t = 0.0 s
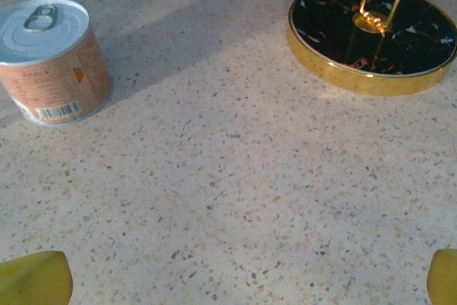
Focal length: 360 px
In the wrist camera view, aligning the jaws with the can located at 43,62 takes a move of 130 mm left and 12 mm up.
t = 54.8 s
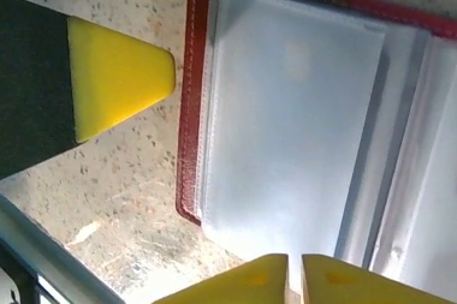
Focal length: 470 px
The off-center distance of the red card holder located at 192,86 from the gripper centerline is 36 mm left.
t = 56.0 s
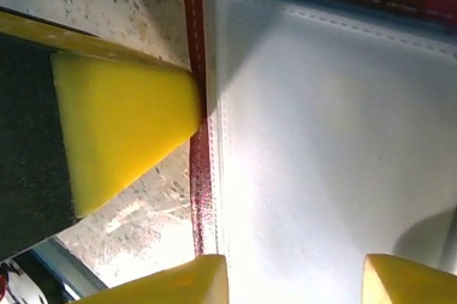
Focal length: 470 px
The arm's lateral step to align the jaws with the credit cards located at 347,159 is 10 mm right.
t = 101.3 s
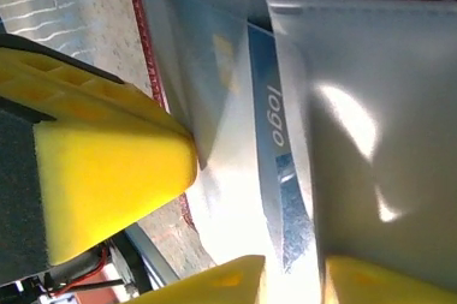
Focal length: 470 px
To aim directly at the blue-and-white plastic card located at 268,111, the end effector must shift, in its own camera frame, up.
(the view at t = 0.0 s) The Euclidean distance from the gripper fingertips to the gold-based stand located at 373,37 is 280 mm.
